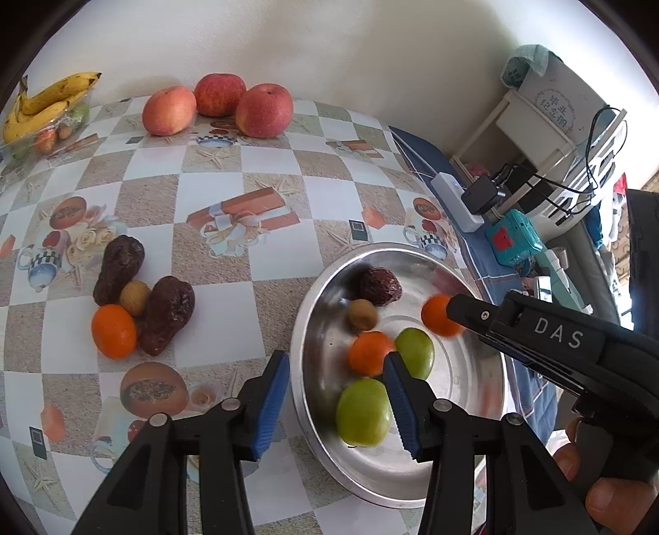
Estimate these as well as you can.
The surface at 456,420 and the surface at 342,426 differ in depth, and the closer of them is the surface at 456,420.
The straight-line distance between the surface at 342,426 and the surface at 260,323 is 95 mm.
Depth-wise, the surface at 305,493 exceeds the surface at 403,422 by 54 mm.
